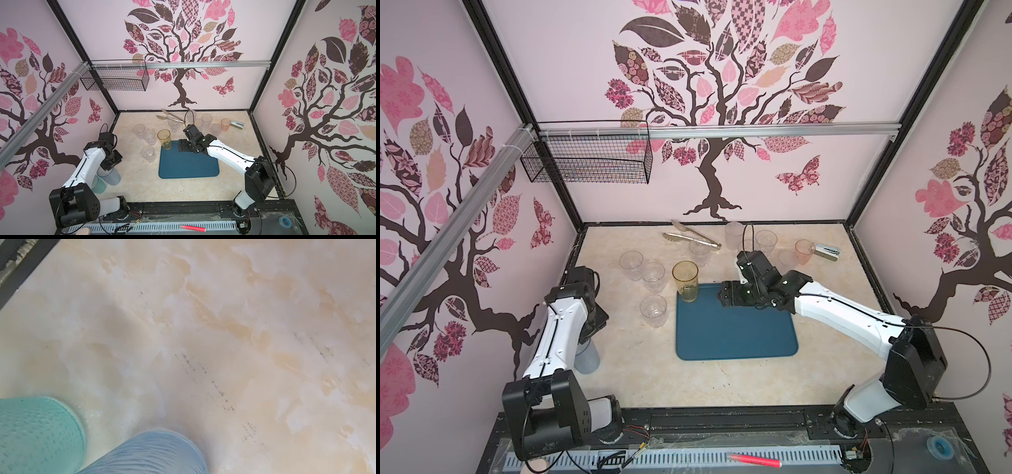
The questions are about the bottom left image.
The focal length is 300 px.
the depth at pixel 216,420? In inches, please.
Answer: 7.3in.
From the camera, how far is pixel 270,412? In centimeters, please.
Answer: Maybe 17.6cm.
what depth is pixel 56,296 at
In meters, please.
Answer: Maybe 0.202m.
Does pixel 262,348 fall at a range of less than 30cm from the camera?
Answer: Yes
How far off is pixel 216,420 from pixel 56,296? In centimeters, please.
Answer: About 12.3cm.
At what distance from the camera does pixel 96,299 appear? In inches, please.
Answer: 7.7in.
